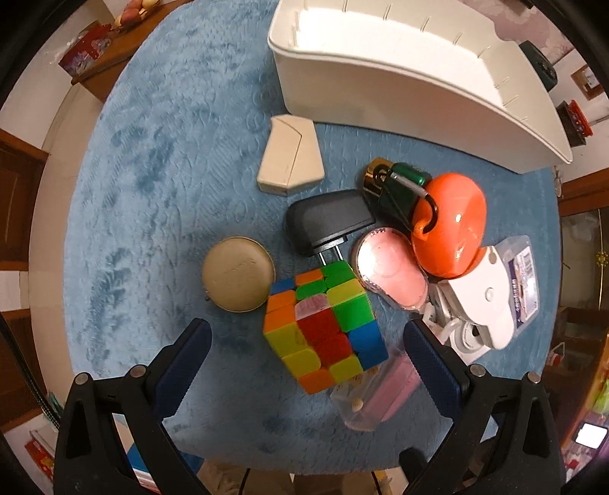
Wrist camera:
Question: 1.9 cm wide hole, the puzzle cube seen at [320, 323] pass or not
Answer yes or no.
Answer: No.

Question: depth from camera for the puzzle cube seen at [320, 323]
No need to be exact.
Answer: The camera is 10 cm from the puzzle cube seen at [320, 323].

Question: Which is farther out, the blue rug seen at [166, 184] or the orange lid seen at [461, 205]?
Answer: The blue rug.

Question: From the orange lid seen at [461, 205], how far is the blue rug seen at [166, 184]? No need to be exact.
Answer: Roughly 21 cm.

